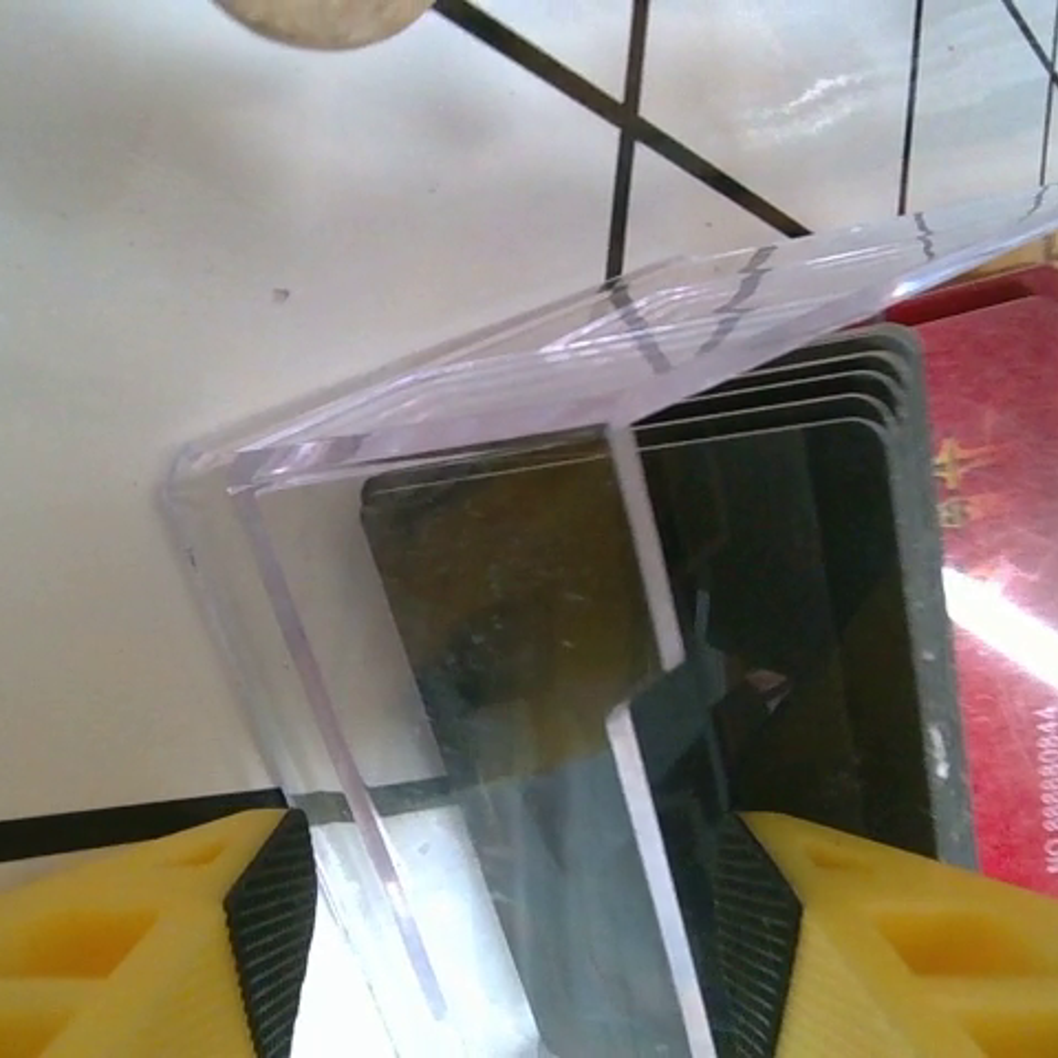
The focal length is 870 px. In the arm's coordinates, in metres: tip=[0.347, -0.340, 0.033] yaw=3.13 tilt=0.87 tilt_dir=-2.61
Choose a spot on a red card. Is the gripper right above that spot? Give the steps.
Red card: at (995, 336)
Going straight down, the gripper lands at: (384, 798)
Offset right in the image ≈ 0.041 m
Offset up in the image ≈ 0.055 m
Image right, in the arm's axes = (cos(yaw), sin(yaw)) = (cos(3.13), sin(3.13)) = (-1.000, 0.012)
Image up, in the arm's axes = (-sin(yaw), cos(yaw)) = (-0.012, -1.000)
Move = offset right × image right + offset up × image up = 0.041 × (-1.000, 0.012) + 0.055 × (-0.012, -1.000) = (-0.042, -0.055) m
Goal = tip + move = (0.347, -0.340) + (-0.042, -0.055) = (0.305, -0.395) m
Distance to move = √((-0.042)² + (-0.055)²) = 0.069 m
Lined up (within 0.02 m)? 0.069 ≥ 0.02, so no
